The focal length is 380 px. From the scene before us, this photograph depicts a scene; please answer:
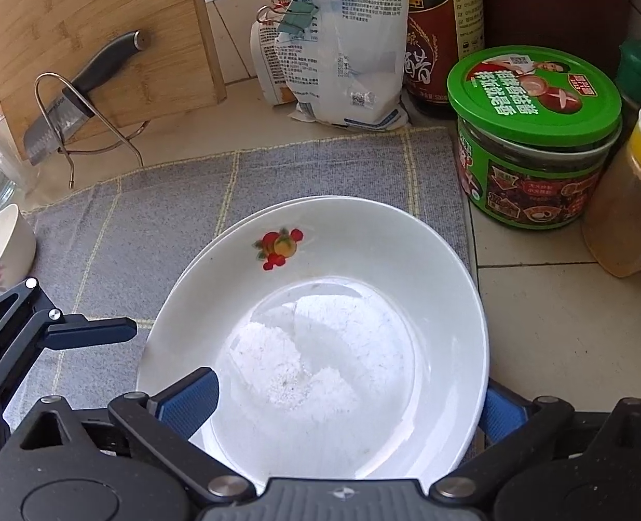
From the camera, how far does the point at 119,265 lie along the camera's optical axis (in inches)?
12.20

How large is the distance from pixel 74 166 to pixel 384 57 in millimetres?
429

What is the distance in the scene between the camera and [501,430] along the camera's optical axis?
95 millimetres

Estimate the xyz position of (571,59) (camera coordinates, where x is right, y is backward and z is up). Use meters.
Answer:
(0.154, -0.182, 0.130)

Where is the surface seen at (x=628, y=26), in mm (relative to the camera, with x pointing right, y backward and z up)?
(216, -172, 175)

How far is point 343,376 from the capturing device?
16.1 centimetres

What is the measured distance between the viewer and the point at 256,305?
19.8 cm

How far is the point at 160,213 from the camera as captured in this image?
326mm

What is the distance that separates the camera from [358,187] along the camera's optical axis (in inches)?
10.77

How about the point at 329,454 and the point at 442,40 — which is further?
the point at 442,40

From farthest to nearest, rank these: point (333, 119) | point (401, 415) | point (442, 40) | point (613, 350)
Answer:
point (333, 119)
point (442, 40)
point (613, 350)
point (401, 415)

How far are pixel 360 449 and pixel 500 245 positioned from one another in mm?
151

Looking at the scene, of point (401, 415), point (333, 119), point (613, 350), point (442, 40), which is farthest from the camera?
point (333, 119)

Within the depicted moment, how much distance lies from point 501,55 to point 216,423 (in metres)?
0.27

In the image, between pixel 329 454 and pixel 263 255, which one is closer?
pixel 329 454

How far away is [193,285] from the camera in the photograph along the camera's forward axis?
0.651 ft

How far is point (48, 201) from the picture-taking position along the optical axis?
0.42 m

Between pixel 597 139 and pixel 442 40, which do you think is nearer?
pixel 597 139

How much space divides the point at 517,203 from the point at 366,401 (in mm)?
142

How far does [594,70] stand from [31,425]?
0.30 meters

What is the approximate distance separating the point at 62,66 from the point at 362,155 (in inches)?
13.02

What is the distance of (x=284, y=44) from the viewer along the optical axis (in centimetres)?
27.0

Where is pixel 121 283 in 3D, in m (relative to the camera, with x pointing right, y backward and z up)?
(-0.169, -0.298, -0.017)
